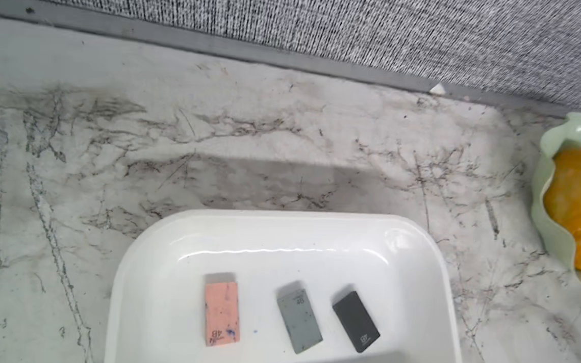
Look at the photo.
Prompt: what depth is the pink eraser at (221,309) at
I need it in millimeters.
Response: 264mm

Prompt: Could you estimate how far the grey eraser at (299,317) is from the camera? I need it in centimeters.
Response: 27.5cm

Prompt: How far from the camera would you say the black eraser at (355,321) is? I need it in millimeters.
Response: 285mm

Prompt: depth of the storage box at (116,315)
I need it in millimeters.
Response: 199mm

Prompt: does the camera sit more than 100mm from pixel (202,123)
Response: yep

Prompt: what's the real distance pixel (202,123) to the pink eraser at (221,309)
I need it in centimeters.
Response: 15.1cm

